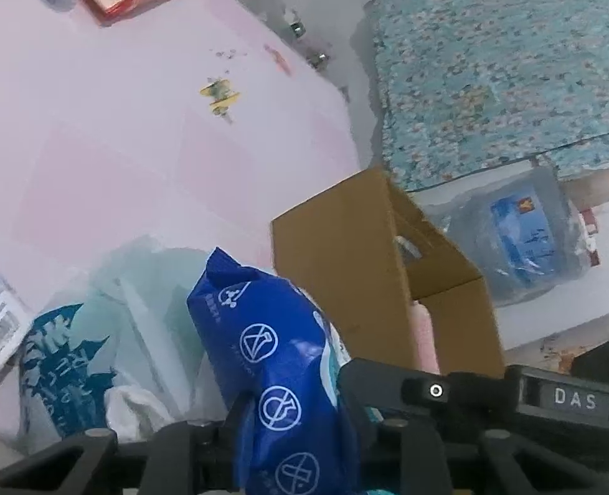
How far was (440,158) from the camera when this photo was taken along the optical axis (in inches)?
54.60

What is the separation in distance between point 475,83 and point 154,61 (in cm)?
130.6

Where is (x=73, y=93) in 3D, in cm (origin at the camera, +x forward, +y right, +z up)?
(29.2, -16.4, 11.5)

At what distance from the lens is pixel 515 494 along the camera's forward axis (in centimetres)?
6.5

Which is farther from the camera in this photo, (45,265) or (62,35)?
(62,35)

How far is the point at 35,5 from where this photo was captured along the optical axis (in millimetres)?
283

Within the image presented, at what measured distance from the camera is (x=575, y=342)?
0.80 meters

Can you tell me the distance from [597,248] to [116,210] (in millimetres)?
1100

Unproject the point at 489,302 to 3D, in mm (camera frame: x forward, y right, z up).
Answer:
(557, 235, -67)

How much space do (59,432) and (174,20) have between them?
0.43 m

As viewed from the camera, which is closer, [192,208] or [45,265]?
[45,265]

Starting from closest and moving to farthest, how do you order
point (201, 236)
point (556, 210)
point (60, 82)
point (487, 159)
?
point (60, 82), point (201, 236), point (556, 210), point (487, 159)

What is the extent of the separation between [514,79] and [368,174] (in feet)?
4.07

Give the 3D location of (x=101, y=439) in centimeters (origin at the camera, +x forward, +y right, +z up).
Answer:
(8.5, -4.3, -4.0)

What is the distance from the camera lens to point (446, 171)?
1.36 meters

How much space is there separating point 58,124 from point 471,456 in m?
0.30

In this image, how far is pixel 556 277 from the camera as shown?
2.951 feet

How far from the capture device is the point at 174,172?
0.35m

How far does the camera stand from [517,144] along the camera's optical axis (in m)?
1.24

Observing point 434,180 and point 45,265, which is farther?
point 434,180

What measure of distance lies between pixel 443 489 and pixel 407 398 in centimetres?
10.4

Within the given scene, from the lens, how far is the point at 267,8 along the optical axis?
1.77m

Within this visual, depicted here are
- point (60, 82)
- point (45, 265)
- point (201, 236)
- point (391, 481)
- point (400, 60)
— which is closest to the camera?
point (391, 481)
